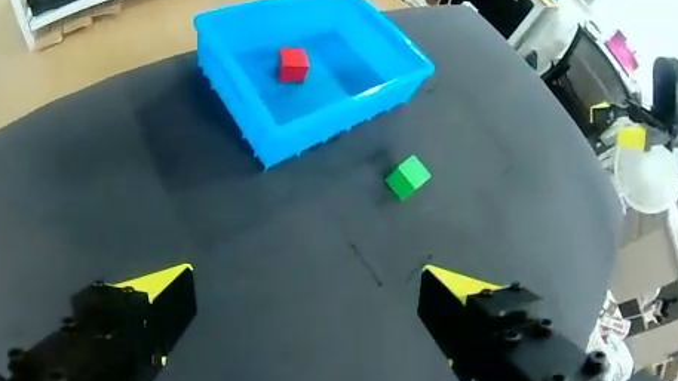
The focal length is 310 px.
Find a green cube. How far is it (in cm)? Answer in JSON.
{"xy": [408, 175], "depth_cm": 29.9}
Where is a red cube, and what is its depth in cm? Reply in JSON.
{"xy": [294, 61], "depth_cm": 33.3}
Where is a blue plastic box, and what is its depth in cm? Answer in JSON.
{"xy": [367, 67], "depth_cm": 40.5}
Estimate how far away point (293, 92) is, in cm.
34.8
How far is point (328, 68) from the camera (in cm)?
38.3
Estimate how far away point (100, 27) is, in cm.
126.8
